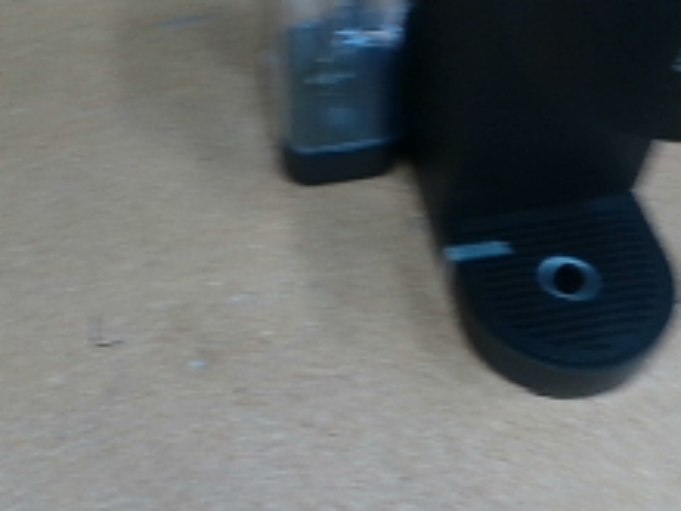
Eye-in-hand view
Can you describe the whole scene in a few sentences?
A black machine that looks like a coffee maker stands on a light brown, speckled surface, with a rounded, ridged base sticking out at the front. To its left is a clear container with a dark bottom. The image is rather blurry, and much of the surface is empty apart from a few small specks.
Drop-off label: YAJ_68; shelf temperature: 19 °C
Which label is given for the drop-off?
The drop-off label is YAJ_68.
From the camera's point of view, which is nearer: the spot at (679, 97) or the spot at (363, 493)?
spot at (679, 97)
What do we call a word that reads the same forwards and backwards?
It is called a palindrome.
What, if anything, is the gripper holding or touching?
No gripper is visible in the photo, and nothing is seen being held.
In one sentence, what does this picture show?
It is a blurry view of a black appliance resembling a coffee machine, next to a clear container on a light brown surface.
